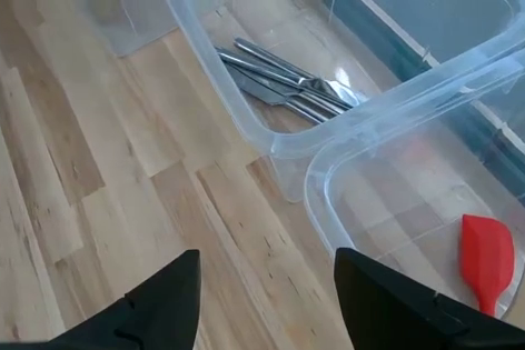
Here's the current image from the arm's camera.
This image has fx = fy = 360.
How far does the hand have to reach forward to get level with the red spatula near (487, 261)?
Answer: 16 cm.
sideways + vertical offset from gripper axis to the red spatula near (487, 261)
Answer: Right by 19 cm / down by 9 cm.
